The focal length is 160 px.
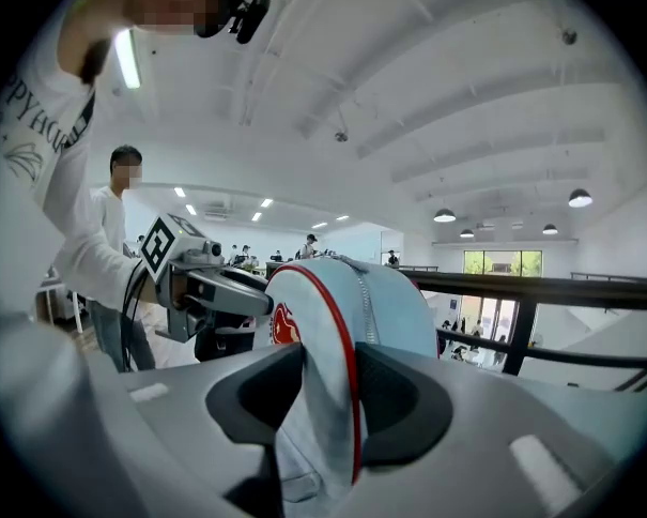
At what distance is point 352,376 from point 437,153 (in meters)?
4.130

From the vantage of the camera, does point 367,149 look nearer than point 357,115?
No

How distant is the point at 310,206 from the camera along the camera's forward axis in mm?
3224

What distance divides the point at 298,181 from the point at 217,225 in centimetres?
385.9

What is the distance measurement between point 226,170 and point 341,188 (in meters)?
2.317

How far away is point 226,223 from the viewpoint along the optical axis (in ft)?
17.050

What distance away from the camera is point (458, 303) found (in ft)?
16.714

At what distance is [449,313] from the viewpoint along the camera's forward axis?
5245 millimetres

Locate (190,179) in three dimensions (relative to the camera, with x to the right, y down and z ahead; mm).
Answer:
(-2185, -1315, 2100)

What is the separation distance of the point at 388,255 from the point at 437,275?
4.997 m

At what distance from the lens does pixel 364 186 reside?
3.656m

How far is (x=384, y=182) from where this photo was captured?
386.6 cm

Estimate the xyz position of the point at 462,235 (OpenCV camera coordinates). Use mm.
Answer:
(4265, -732, 4017)

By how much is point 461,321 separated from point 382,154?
6.507 meters

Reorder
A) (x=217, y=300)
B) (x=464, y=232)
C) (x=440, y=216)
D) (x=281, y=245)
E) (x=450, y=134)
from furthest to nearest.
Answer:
(x=281, y=245), (x=464, y=232), (x=440, y=216), (x=450, y=134), (x=217, y=300)

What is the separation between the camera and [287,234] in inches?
240.12

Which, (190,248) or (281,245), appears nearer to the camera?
(190,248)

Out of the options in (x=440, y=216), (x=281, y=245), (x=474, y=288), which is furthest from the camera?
(x=281, y=245)

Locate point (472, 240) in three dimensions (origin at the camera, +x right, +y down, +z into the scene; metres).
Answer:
(5.275, -0.697, 4.494)

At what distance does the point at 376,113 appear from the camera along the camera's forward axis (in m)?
2.060

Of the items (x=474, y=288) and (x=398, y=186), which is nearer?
(x=474, y=288)

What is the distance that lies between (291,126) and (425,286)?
3255 millimetres

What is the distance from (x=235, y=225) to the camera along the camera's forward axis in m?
5.335
